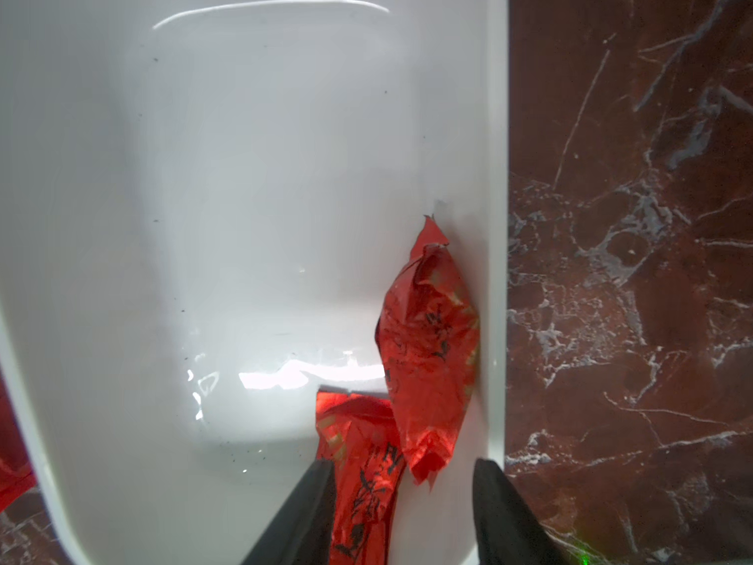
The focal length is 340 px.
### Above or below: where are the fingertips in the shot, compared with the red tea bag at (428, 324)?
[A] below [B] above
A

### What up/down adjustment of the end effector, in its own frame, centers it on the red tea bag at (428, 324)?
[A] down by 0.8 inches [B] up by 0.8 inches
B

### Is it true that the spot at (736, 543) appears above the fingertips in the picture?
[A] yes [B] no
B

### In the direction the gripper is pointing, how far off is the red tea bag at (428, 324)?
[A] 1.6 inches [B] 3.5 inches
A

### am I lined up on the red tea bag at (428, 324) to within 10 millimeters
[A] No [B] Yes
A

